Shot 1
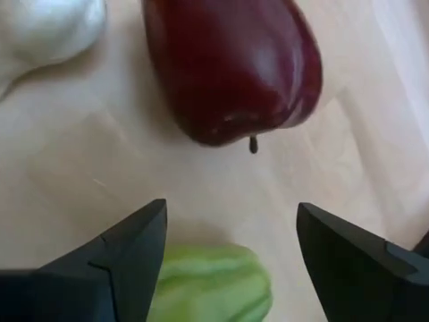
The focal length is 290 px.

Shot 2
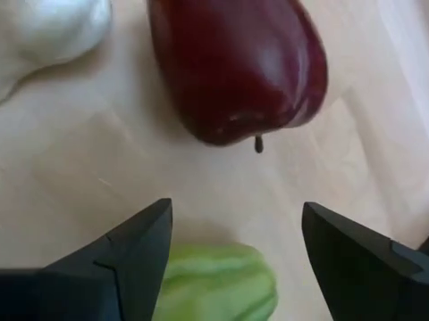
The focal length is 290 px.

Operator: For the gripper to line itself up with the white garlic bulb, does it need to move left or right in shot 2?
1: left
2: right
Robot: 1
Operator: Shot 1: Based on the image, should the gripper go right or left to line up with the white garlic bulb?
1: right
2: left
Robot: 2
